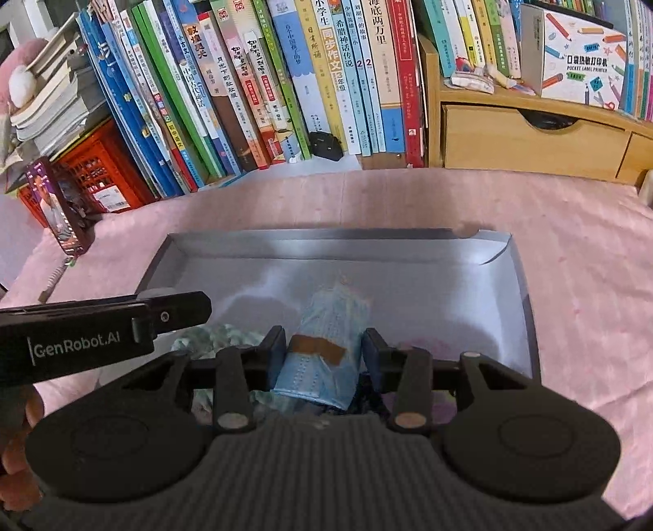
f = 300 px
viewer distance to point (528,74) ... 0.217 m
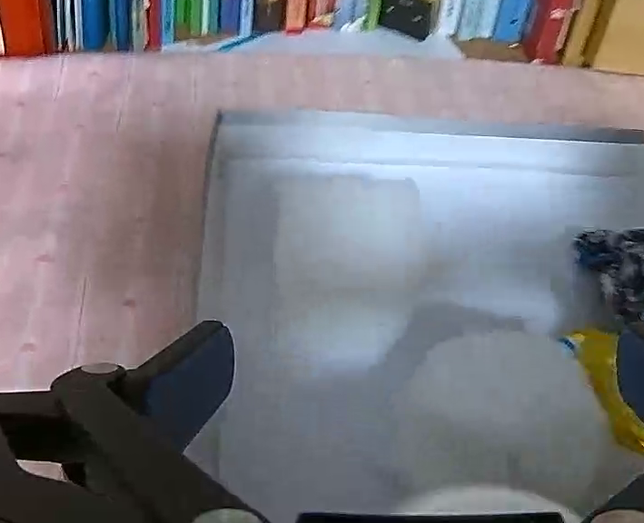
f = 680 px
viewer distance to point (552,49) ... 0.456 m
